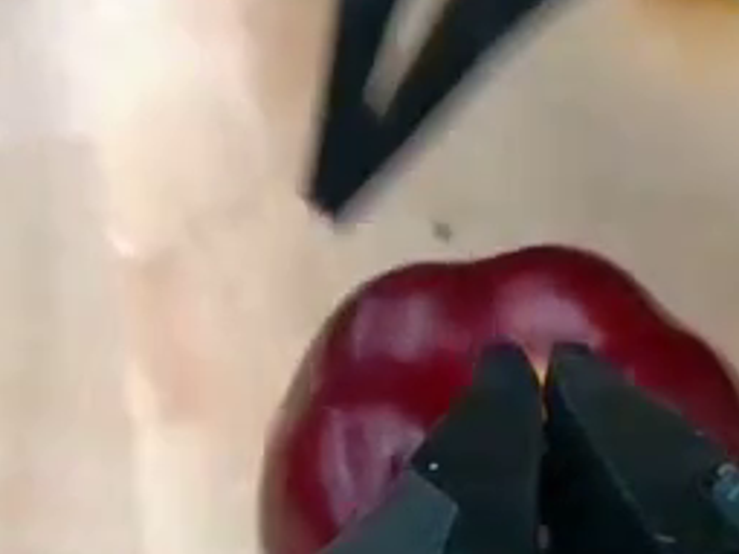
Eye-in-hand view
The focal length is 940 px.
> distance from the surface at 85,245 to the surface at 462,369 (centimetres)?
About 14.7 centimetres, straight-line.
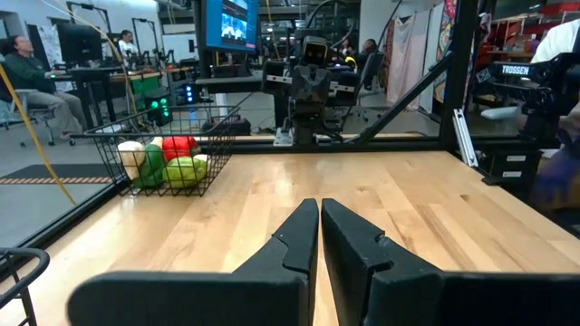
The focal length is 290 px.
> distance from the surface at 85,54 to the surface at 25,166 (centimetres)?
About 143.5 centimetres, straight-line.
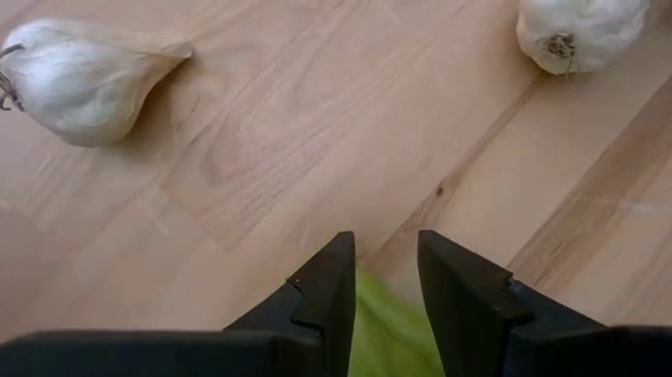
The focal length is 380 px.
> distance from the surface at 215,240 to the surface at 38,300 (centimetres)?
About 7.9 centimetres, straight-line.
